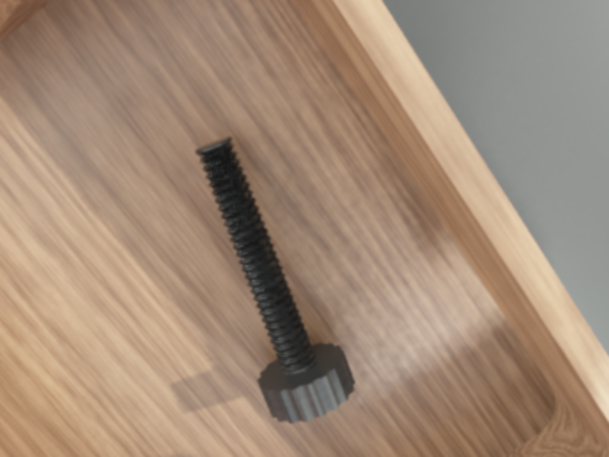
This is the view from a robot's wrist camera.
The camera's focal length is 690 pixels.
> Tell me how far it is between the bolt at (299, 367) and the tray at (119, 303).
approximately 4.2 cm
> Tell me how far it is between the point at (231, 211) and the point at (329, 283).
approximately 3.0 cm
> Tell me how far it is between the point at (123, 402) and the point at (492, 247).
approximately 9.1 cm
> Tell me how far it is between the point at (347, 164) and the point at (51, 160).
approximately 6.1 cm
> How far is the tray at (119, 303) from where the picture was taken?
approximately 14.6 cm
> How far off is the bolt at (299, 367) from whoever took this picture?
approximately 13.8 cm
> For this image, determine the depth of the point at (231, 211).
approximately 13.1 cm
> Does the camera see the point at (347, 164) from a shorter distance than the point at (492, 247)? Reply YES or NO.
NO
